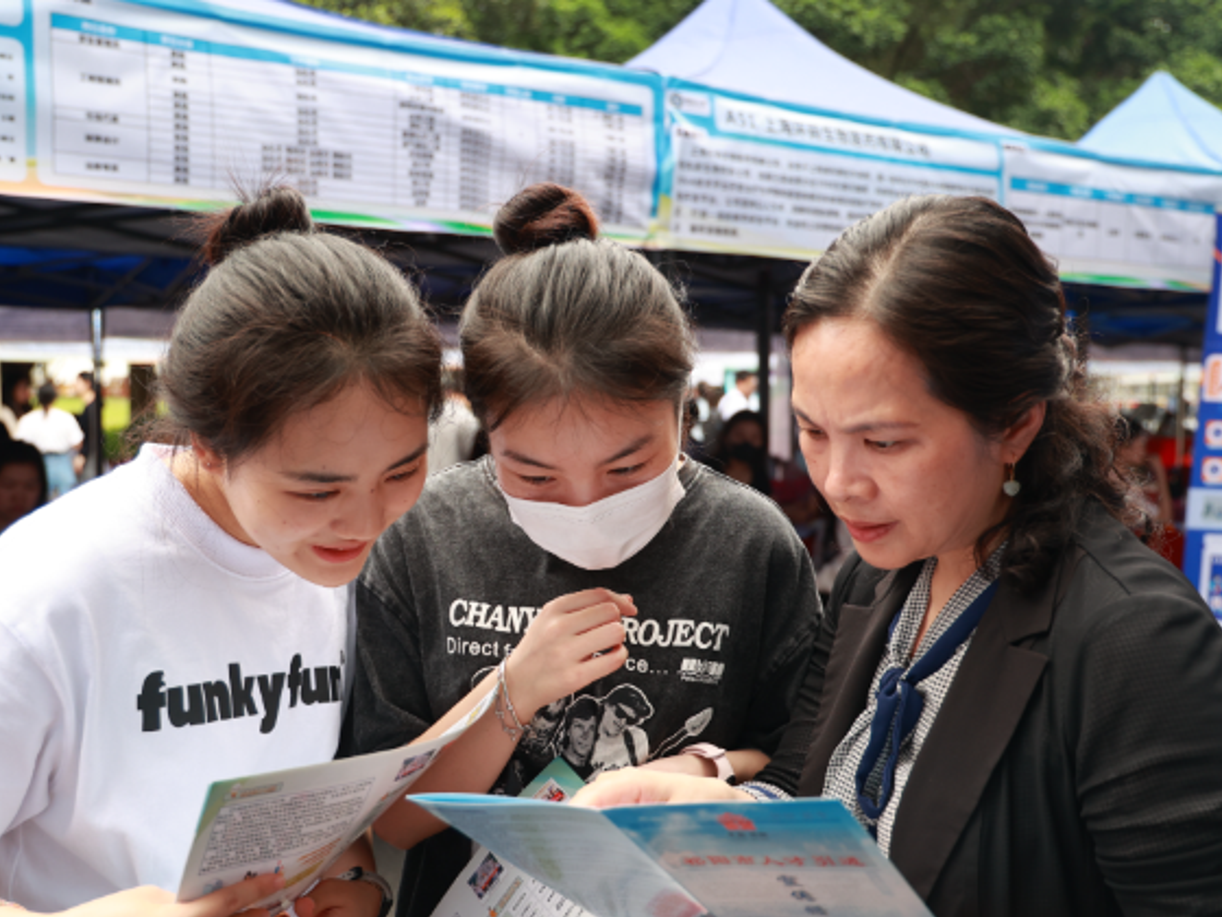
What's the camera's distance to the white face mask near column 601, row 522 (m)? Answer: 1.068
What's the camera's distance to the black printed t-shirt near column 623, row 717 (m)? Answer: 1.085
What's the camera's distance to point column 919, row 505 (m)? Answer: 0.935
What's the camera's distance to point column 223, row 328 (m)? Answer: 0.965
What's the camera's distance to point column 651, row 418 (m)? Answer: 1.063
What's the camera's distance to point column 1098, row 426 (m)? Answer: 0.970
